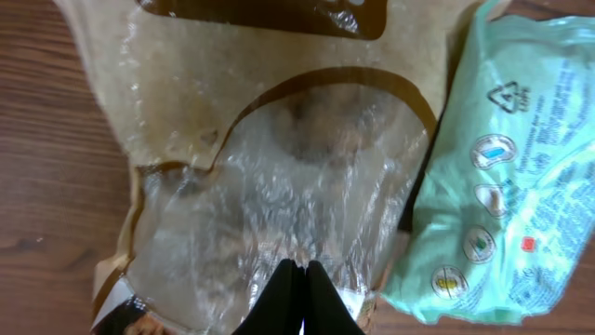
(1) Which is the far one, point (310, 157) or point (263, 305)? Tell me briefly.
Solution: Point (310, 157).
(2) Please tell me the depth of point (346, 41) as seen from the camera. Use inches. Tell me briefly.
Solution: 4.5 in from the camera.
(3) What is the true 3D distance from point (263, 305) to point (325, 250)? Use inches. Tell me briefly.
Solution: 3.0 in or so.
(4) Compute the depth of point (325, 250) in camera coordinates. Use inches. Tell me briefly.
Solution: Estimated at 5.4 in.
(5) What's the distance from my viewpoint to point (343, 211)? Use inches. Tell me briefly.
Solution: The camera is 5.3 in from point (343, 211).
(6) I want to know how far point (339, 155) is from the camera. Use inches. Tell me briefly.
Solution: Close to 5.1 in.
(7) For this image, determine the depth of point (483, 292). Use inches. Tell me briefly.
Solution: About 4.9 in.
